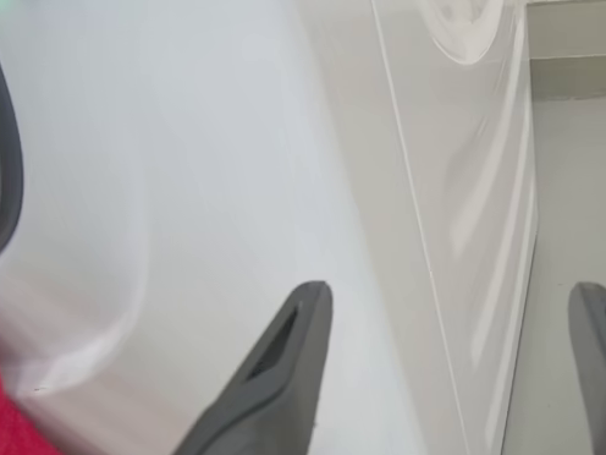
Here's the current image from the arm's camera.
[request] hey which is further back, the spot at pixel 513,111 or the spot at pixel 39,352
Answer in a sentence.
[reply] Checking the spot at pixel 513,111 against the spot at pixel 39,352, the farther from the camera turns out to be the spot at pixel 513,111.
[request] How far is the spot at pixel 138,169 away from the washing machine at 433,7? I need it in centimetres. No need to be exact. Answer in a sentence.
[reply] The distance from the spot at pixel 138,169 to the washing machine at 433,7 is 15 cm.
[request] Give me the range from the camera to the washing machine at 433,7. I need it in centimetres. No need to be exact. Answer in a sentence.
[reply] The washing machine at 433,7 lies at roughly 27 cm from the camera.
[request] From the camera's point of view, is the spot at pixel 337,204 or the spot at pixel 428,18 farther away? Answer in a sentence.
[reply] Of the spot at pixel 428,18 and the spot at pixel 337,204, the one farther from the camera is the spot at pixel 428,18.
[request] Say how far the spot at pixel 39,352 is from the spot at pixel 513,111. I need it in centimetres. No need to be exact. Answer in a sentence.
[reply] The real-world distance between the spot at pixel 39,352 and the spot at pixel 513,111 is approximately 40 cm.
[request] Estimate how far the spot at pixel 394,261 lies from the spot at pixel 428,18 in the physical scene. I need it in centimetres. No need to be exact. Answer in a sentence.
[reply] The direct distance between the spot at pixel 428,18 and the spot at pixel 394,261 works out to 11 cm.
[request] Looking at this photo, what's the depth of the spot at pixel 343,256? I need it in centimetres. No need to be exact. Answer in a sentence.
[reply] The z-distance from the camera to the spot at pixel 343,256 is 21 cm.
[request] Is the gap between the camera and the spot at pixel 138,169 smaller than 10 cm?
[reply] No
